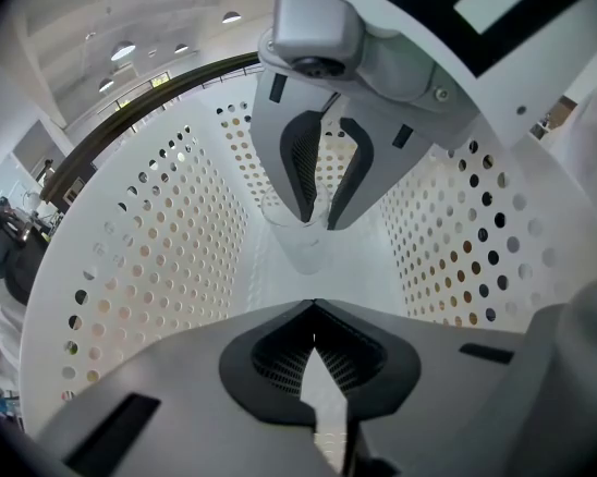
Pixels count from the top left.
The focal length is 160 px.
Distance from camera to the point at <304, 161> minus distance to the point at <303, 108>: what is it?
A) 0.038 meters B) 0.018 meters C) 0.009 meters D) 0.004 meters
A
What is the distance between the camera and the point at <240, 292>?
A) 0.062 meters B) 0.129 meters C) 0.571 meters D) 0.272 meters
D
Is the point at <361, 170> nearer the camera than the point at <229, 300> is?
A) Yes B) No
A
Is the point at <228, 170> or is the point at <178, 328> the farther one from the camera?
A) the point at <228, 170> B) the point at <178, 328>
A
Calculate the distance from the point at <361, 170> to the point at <240, 292>.
A) 0.539 meters B) 0.183 meters C) 0.376 meters D) 0.262 meters
D
Distance from the point at <228, 170> to the point at <229, 300>?
A) 0.068 meters B) 0.116 meters C) 0.040 meters D) 0.199 meters
D
